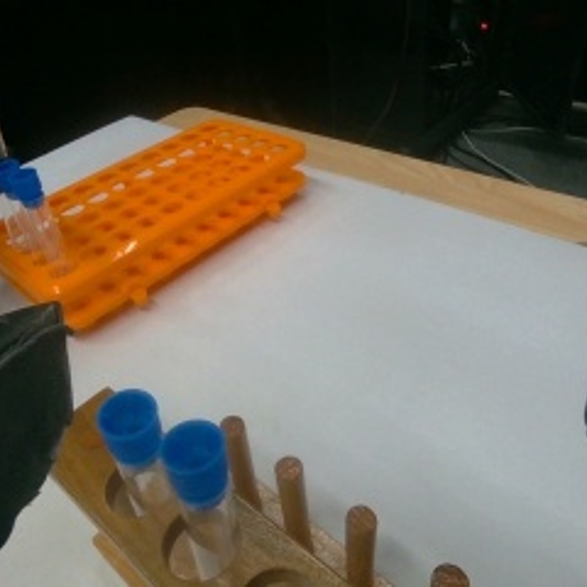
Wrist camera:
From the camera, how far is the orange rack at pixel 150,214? 15.0 inches.
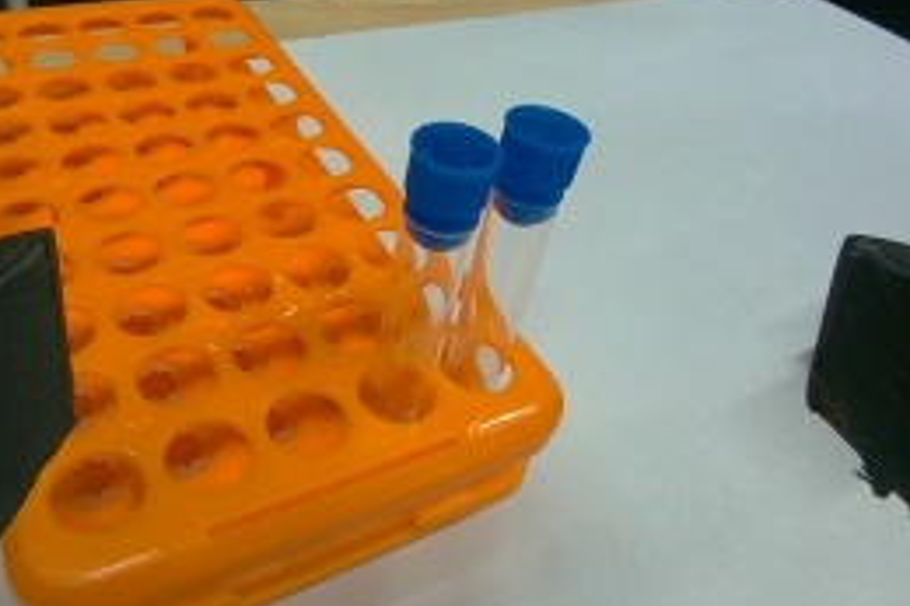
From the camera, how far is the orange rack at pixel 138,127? 9.7 inches.
